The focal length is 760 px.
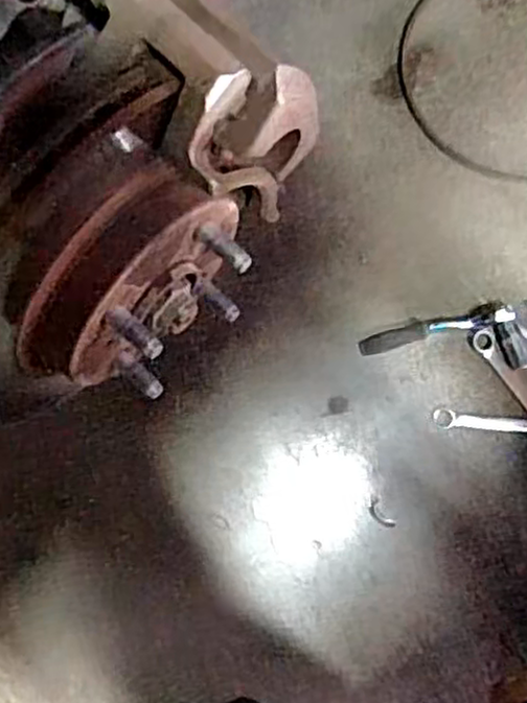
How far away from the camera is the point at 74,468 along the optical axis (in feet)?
2.551

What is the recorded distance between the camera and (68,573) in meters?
0.766

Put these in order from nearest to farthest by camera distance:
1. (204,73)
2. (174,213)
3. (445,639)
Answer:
1. (204,73)
2. (174,213)
3. (445,639)

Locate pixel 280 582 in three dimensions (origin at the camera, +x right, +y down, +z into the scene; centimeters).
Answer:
(1.7, 22.8, 73.6)

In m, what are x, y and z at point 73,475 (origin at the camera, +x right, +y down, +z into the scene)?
(-0.195, 0.129, 0.777)

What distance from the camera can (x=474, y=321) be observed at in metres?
0.756

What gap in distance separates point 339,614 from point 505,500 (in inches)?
7.64

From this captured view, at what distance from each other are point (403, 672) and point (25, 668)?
37.4 centimetres

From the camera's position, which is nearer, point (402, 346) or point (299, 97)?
point (299, 97)

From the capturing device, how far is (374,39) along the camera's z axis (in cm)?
81.5

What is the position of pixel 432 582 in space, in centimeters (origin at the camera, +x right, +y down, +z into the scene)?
(16.4, 22.4, 72.2)

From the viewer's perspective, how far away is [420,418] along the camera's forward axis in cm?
74.6

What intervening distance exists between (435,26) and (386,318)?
0.313m

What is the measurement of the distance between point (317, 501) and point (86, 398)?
0.850 ft

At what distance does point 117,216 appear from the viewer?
0.379 meters

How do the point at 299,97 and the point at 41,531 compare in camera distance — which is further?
the point at 41,531

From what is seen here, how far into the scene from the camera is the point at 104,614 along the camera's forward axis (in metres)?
0.757

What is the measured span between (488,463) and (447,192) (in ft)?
0.917

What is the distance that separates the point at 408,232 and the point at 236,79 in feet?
1.536

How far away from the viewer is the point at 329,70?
811 millimetres

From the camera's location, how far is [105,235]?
37.9cm

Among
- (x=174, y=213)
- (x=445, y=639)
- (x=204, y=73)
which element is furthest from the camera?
(x=445, y=639)
